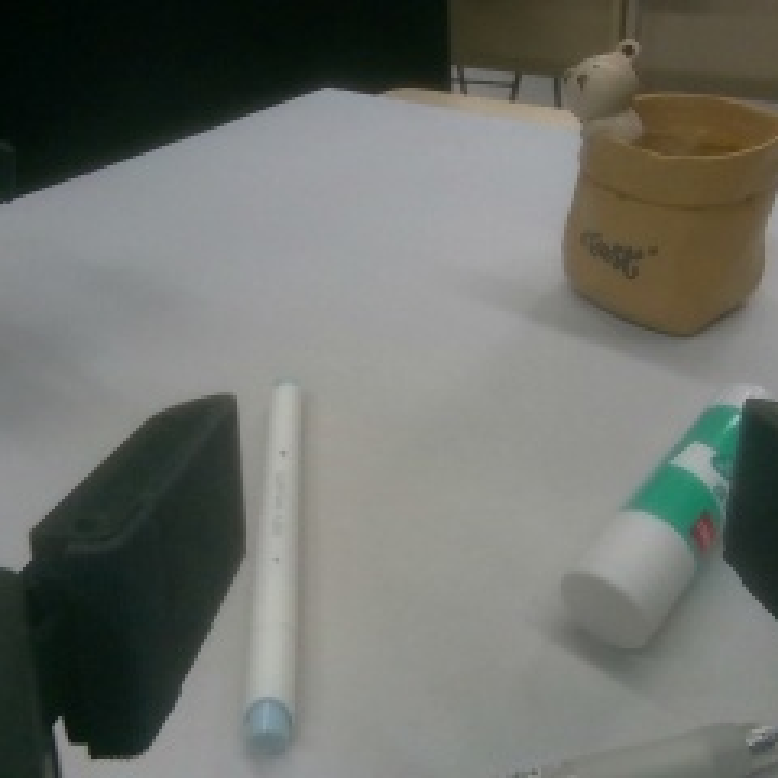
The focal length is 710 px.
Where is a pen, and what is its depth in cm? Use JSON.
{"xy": [270, 685], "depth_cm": 17.3}
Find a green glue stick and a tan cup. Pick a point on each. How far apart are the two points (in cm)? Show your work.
Green glue stick: pixel (624, 585), depth ≈ 17.2 cm
Tan cup: pixel (672, 202), depth ≈ 26.2 cm
Difference in the image plane ≈ 12.6 cm
Depth difference = 26.2 − 17.2 = 9.0 cm
Straight-line distance = √(difference in the image plane² + depth difference²) = √(12.6² + 9.0²) = 15.5 cm
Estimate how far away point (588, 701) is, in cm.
17.4
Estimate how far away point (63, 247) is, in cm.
42.7
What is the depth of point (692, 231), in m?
0.266
